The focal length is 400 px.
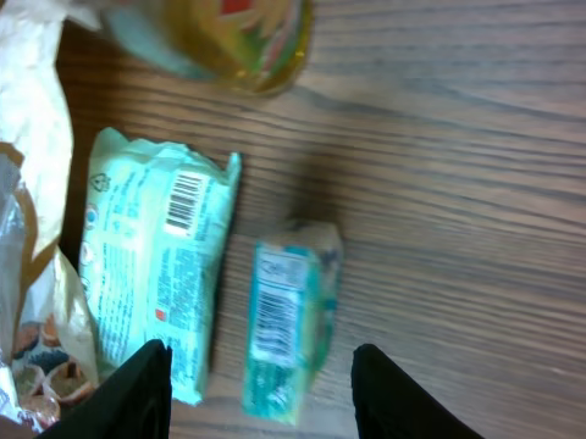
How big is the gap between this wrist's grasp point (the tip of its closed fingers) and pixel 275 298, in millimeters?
51

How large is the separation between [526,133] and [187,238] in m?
0.15

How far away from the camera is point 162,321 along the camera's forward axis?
0.19 m

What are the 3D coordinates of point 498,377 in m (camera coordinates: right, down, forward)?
(0.095, 0.073, 0.188)

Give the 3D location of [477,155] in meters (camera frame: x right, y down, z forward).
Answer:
(0.080, -0.028, 0.174)

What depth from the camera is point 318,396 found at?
20.7cm

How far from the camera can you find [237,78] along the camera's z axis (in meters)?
0.14

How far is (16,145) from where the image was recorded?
0.16 meters

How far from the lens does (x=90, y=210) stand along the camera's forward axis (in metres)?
0.19

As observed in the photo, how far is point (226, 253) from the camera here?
0.20 metres

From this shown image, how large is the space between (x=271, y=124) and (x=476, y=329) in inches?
5.33

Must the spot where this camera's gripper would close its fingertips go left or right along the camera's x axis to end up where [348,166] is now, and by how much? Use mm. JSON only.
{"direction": "right", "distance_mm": 31}

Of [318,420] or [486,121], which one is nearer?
[486,121]

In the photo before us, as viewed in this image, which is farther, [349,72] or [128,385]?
[349,72]

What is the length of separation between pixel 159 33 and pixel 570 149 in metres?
0.16

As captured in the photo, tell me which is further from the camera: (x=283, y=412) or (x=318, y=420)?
(x=318, y=420)

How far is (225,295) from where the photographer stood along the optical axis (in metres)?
0.21

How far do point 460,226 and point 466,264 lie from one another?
18 mm

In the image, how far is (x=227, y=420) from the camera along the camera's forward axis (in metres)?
0.22

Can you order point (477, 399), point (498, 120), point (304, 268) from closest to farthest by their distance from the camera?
point (304, 268)
point (498, 120)
point (477, 399)

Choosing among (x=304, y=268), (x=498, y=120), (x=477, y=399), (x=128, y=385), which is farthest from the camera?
(x=477, y=399)

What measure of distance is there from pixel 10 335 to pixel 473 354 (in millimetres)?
205

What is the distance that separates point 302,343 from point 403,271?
0.217 feet

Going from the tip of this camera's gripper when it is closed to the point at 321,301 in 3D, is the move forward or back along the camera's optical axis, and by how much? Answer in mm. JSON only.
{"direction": "forward", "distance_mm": 63}

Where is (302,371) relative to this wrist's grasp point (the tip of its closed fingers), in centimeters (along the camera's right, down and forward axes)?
(0.9, 2.4, 5.8)

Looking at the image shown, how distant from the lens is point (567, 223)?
0.17 metres

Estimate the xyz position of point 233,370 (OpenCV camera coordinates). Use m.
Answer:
(-0.033, 0.083, 0.215)
